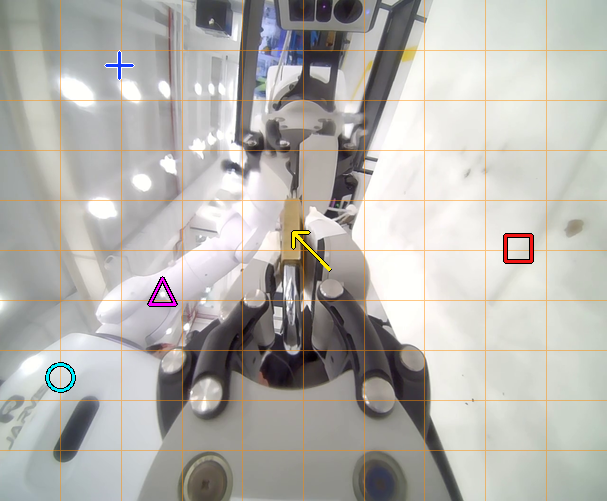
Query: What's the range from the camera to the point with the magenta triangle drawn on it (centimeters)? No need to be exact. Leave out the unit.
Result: 46
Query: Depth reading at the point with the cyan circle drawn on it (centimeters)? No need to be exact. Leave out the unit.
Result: 25
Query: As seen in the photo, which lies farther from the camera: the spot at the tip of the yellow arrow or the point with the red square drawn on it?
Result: point with the red square drawn on it
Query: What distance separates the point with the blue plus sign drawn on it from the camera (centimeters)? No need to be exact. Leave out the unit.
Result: 319
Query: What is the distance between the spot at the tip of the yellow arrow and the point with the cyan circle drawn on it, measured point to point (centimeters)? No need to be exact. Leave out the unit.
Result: 36
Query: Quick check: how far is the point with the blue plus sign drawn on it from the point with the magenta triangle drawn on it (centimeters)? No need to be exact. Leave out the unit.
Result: 459
